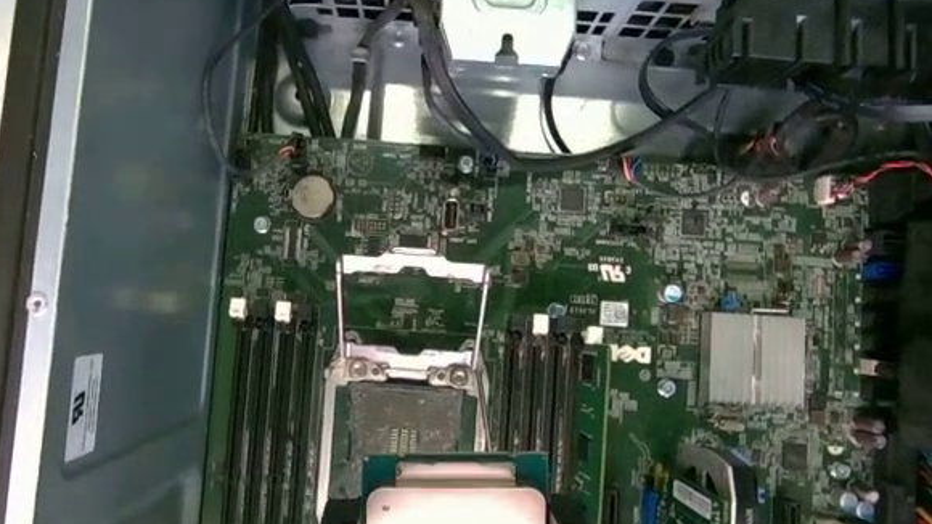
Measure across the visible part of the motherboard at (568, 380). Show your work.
Real span ≈ 30.1 cm
Endpoints: (214, 361), (859, 396)
Apparent span = √((859 - 214)² + (396 - 361)²) = 646 px
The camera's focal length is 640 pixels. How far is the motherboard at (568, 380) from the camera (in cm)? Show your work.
Distance from the camera = focal length · real span / apparent span = 640 · 30.1 / 646 = 29.8 cm
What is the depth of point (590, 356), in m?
0.279
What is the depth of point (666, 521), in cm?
27.1
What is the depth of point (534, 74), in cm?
23.3
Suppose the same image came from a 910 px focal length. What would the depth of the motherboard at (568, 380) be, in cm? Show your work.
Distance from the camera = focal length · real span / apparent span = 910 · 30.1 / 646 = 42.4 cm
